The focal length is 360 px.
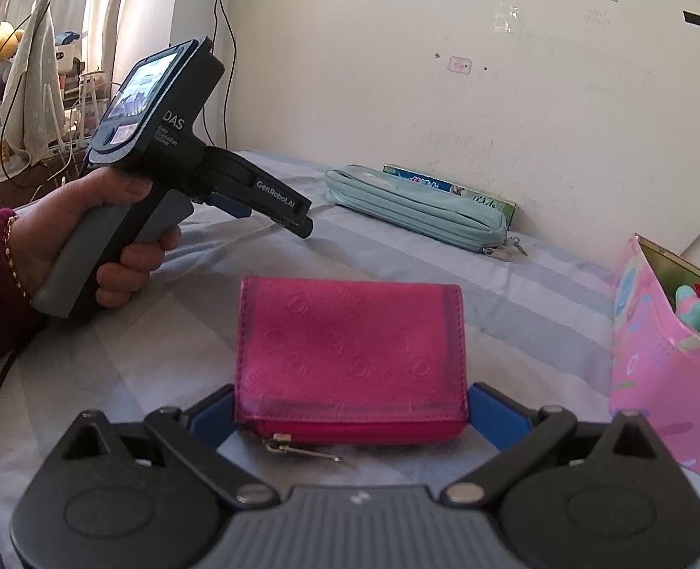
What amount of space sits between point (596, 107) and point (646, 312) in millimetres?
324

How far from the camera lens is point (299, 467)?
118 mm

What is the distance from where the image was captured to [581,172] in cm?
38.4

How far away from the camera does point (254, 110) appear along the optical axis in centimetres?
69.1

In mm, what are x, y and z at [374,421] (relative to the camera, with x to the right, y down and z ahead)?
(8, 45, 112)

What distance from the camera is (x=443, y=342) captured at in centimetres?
12.6

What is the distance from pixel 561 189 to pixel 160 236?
1.525 ft

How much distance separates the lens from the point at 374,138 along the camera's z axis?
555 mm

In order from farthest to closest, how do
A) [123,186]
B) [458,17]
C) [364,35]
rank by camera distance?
[364,35] → [458,17] → [123,186]

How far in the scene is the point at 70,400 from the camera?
125mm

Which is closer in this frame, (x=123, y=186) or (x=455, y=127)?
(x=123, y=186)

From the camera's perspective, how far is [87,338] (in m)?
0.164

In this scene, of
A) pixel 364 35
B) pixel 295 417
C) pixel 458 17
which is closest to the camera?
pixel 295 417

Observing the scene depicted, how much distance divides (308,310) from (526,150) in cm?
43.4

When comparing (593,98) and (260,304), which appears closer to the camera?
(260,304)

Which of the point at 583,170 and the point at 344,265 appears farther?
the point at 583,170

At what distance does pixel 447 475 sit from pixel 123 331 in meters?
0.185

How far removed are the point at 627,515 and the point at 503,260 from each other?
1.065ft

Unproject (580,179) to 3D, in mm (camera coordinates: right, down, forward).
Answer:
(303, -146, 388)

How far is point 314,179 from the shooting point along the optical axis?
19.93 inches

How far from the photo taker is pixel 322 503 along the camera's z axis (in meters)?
0.052

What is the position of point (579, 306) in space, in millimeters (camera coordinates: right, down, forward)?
(207, 17, 275)

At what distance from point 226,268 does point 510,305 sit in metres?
0.217
